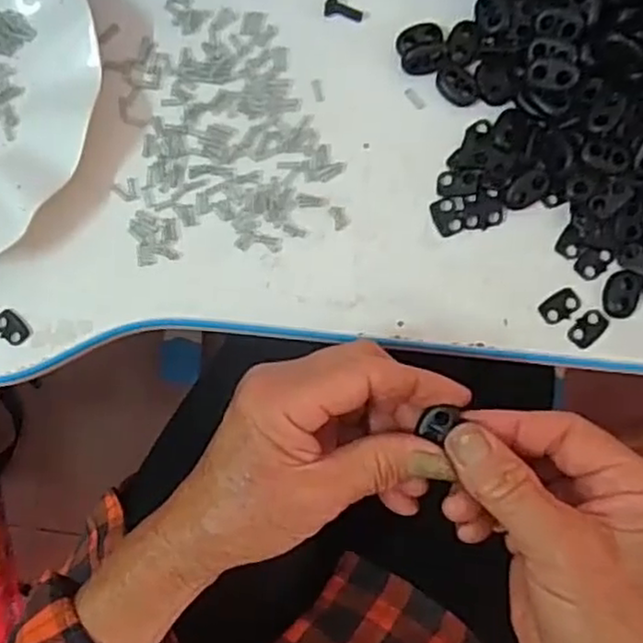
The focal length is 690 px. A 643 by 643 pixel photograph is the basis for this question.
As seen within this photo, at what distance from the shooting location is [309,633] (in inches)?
16.95

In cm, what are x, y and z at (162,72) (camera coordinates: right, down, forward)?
(-8.3, -12.6, 35.7)

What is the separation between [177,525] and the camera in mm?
296

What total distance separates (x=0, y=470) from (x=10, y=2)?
0.748 m

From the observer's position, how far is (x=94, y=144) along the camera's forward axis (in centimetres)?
34.9

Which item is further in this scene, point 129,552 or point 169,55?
point 169,55

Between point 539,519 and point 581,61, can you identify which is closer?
point 539,519

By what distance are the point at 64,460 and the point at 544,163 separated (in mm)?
880

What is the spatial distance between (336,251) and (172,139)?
0.100 m

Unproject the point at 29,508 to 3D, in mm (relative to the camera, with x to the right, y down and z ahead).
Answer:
(-443, 284, 973)

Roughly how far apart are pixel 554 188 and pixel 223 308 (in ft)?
0.547

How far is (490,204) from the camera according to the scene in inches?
14.21

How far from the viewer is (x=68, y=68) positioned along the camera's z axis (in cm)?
33.9

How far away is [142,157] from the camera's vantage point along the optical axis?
350 mm

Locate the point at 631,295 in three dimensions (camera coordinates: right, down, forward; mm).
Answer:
(141, -10, 359)

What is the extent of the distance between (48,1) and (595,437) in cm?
32.7

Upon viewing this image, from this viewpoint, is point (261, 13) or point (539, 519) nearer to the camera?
point (539, 519)

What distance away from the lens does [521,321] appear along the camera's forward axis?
0.358 metres

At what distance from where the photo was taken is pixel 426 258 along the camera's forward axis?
0.359m

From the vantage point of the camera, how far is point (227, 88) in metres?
0.359

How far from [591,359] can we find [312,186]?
15.7 centimetres
